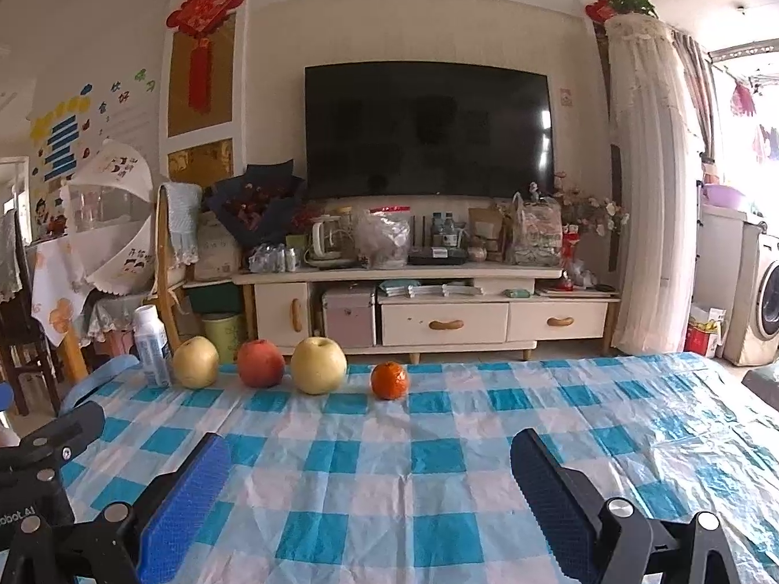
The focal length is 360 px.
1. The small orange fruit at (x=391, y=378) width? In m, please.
0.052 metres.
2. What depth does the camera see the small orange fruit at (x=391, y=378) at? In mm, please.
474 millimetres.
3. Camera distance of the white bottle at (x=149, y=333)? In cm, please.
49.3 centimetres.
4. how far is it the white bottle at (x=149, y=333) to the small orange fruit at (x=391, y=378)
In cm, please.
38.7 centimetres.
